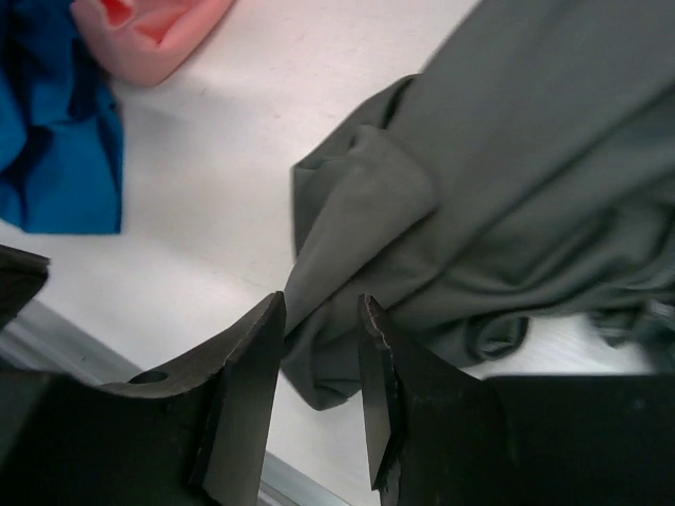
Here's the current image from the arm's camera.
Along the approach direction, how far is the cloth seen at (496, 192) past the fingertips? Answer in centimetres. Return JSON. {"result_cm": 5.2}
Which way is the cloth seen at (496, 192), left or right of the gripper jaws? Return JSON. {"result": "right"}
